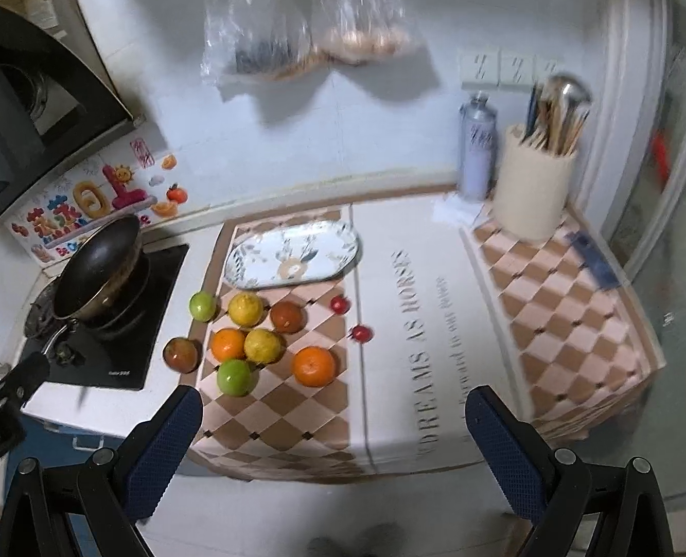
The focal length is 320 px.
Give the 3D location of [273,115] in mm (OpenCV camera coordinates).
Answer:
(-144, -345, 597)

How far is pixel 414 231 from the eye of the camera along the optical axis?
0.64 m

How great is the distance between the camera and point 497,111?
58.0 cm

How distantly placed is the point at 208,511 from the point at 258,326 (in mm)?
1029

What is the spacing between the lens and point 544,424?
0.39 metres

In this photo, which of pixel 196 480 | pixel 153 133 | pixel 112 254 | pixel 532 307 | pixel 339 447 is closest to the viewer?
pixel 339 447

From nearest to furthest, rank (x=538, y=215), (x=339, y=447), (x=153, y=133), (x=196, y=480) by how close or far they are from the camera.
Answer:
(x=339, y=447), (x=538, y=215), (x=153, y=133), (x=196, y=480)

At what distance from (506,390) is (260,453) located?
15.15 inches

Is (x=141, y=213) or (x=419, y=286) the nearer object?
(x=419, y=286)

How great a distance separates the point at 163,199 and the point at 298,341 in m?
0.55

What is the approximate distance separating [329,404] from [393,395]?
0.10 metres

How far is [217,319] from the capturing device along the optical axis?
58.2 cm

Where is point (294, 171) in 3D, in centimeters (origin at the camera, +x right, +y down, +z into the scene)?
(-11.3, -25.3, 71.1)

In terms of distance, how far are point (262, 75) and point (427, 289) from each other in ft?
1.61

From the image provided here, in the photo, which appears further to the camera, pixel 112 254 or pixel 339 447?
pixel 112 254

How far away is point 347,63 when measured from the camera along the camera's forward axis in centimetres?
50.4

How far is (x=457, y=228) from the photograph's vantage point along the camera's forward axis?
0.63 m

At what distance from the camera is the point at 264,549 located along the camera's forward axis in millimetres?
839

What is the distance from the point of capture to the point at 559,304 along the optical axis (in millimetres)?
473

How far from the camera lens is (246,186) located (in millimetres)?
732

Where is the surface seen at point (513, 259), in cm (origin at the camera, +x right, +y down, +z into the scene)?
(33.0, -4.0, 55.4)

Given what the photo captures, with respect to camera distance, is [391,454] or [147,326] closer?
[391,454]

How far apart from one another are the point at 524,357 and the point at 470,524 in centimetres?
83.5
